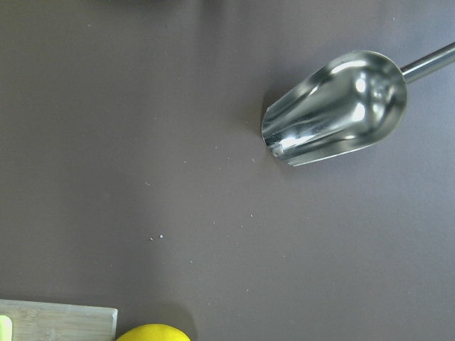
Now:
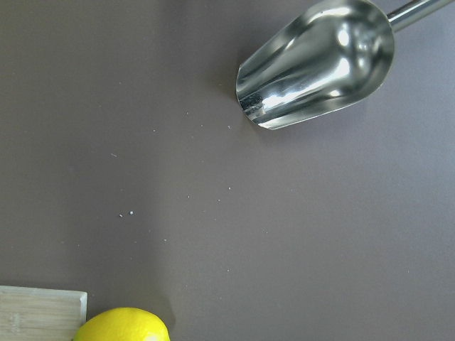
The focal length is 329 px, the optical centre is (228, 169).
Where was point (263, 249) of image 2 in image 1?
[279, 272]
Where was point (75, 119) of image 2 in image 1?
[112, 150]
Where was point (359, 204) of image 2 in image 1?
[367, 233]
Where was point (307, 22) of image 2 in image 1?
[329, 72]
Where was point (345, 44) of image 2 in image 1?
[362, 91]
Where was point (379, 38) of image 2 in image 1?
[392, 87]
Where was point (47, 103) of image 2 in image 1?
[88, 135]
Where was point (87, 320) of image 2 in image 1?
[119, 334]
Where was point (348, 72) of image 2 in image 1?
[363, 117]
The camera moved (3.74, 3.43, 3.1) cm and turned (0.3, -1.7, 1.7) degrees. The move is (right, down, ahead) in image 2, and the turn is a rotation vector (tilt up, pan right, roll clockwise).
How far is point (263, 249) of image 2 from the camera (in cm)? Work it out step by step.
In image 1: (279, 272)
Lens distortion: small
Corrected for the turn = (279, 272) rotated by (-0.3, 1.7, -1.7) degrees = (292, 273)
Shift in x = 292 - 263 = 29 px
Pixels from centre = 292 - 228 = 64 px
Depth = (focal length * move right - pixels from centre * move ahead) / shift = (329 * 3.74 - 64 * 3.1) / 29 = (1230.46 - 198.4) / 29 = 1032.06 / 29 = 35.6 cm
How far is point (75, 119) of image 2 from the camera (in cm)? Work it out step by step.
In image 1: (112, 150)
Lens distortion: small
Corrected for the turn = (112, 150) rotated by (-0.3, 1.7, -1.7) degrees = (122, 155)
Shift in x = 122 - 75 = 47 px
Pixels from centre = 122 - 228 = -106 px
Depth = (focal length * move right - pixels from centre * move ahead) / shift = (329 * 3.74 - (-106) * 3.1) / 47 = (1230.46 - (-328.6)) / 47 = 1559.06 / 47 = 33.2 cm
